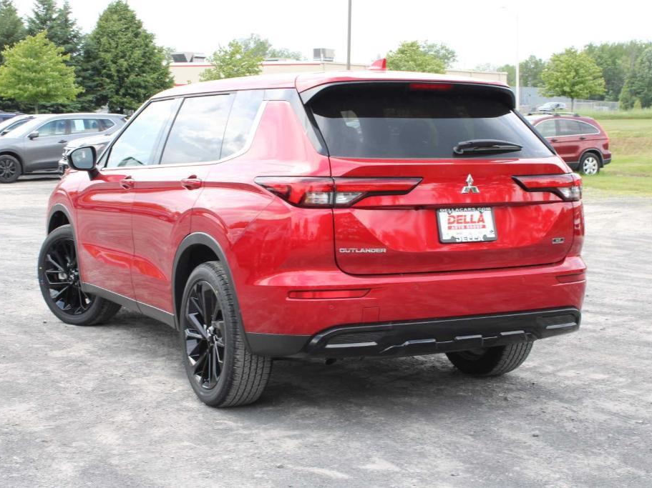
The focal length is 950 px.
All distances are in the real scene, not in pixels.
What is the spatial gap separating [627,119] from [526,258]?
74474mm

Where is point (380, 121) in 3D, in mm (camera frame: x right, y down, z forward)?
(263, -592, 4586)

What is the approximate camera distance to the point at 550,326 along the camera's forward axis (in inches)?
190

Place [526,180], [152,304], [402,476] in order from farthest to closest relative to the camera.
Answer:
[152,304]
[526,180]
[402,476]

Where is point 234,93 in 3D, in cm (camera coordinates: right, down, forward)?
(-51, -83, 522)

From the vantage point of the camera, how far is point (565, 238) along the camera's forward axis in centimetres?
486

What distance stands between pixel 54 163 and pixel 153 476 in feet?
71.1

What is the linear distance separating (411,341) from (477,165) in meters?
0.92

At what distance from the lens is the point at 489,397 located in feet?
17.2

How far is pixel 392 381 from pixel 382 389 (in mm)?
191

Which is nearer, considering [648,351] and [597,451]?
[597,451]

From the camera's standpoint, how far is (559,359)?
20.2 feet

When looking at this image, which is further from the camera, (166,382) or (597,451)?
(166,382)

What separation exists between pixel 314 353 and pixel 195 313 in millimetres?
968

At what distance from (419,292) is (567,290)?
2.96 feet

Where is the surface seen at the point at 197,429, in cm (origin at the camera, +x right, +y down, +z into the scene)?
(-63, 91, 462)

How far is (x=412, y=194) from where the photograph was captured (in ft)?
14.5

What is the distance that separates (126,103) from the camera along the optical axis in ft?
187

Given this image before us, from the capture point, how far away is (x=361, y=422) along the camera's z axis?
4749 mm

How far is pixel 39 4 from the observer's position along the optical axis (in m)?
52.6

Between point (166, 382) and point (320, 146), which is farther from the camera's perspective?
point (166, 382)

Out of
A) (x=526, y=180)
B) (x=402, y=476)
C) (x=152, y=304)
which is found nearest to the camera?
(x=402, y=476)

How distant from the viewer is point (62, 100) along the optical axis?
1827 inches
